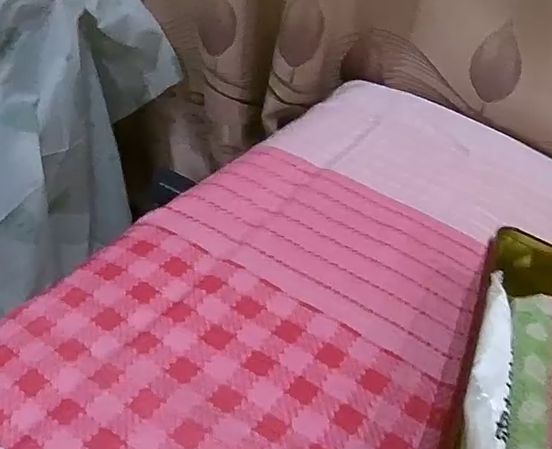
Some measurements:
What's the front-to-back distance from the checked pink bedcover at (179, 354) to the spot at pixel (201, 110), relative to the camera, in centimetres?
The spot at pixel (201, 110) sits 49.9 cm further back.

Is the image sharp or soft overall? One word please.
Soft

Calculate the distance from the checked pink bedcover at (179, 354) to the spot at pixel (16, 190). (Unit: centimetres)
That's roughly 47.2 cm.

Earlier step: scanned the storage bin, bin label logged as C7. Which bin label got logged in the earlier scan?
Bin label C7

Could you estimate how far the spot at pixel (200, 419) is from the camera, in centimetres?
Maybe 21.2 cm.

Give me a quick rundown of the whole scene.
A surface covered in pink and red patterned fabric fills most of the view, with a patterned brown curtain behind it. Pale grey-green fabric hangs on the left. On the right there's part of an olive-coloured container with something white and something green in it.

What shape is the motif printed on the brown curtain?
It's a leaf or teardrop shape with a pointed tip.

